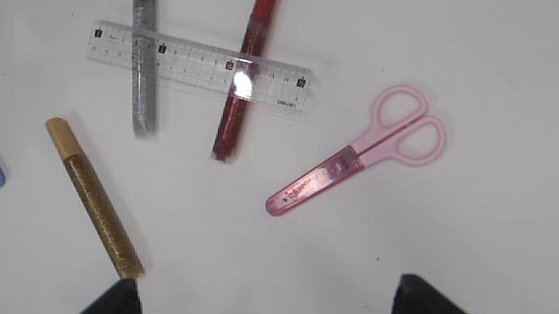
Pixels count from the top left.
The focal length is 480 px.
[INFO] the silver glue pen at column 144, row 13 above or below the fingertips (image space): Above.
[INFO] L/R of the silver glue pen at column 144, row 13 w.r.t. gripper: Left.
